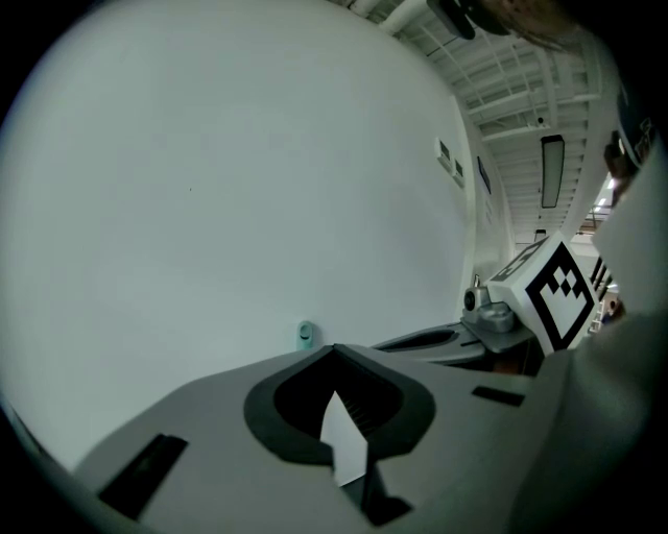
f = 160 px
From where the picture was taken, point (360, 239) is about 0.255 m away.
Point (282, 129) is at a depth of 0.178 m.
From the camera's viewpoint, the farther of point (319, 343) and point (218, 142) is point (319, 343).
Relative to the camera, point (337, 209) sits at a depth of 0.230 m.
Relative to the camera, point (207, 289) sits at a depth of 0.156 m.
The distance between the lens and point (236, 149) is 0.155 m.
